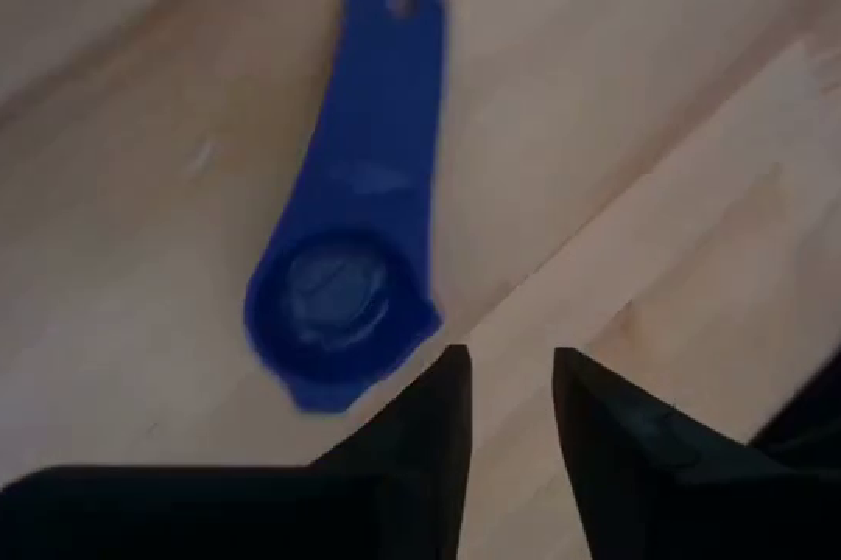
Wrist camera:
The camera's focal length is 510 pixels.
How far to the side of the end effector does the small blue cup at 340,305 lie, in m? 0.054 m to the left.
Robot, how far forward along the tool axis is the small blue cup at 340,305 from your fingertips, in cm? 5.5 cm.
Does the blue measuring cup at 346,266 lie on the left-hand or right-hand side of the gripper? Left.
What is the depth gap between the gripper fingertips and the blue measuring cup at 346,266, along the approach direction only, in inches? 2.2 in.
